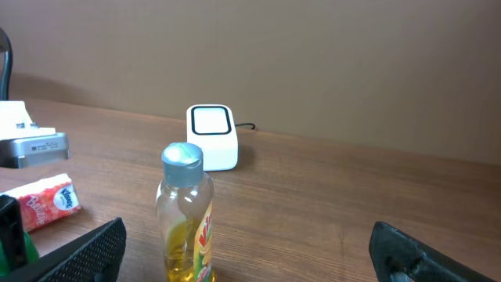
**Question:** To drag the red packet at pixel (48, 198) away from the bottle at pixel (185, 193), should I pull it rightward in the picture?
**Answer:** no

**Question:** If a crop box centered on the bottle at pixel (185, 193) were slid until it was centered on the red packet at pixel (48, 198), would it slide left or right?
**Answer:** left

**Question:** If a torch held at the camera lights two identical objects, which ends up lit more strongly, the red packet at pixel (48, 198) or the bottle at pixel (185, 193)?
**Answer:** the bottle

